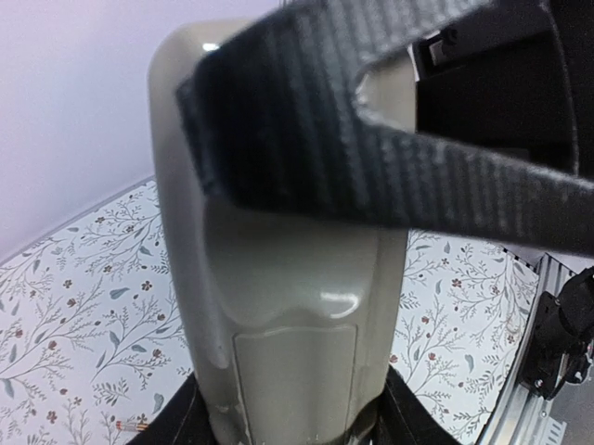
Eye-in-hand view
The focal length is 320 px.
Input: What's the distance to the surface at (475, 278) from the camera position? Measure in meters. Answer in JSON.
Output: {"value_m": 0.464}
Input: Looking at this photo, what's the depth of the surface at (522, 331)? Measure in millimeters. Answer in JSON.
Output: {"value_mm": 386}
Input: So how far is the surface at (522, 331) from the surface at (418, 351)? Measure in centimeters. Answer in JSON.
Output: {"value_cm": 19.4}
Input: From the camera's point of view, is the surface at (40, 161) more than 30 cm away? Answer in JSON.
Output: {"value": true}
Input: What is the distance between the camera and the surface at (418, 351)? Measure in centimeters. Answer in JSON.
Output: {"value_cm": 37.1}
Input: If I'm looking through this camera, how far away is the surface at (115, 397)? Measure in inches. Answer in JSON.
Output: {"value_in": 11.7}
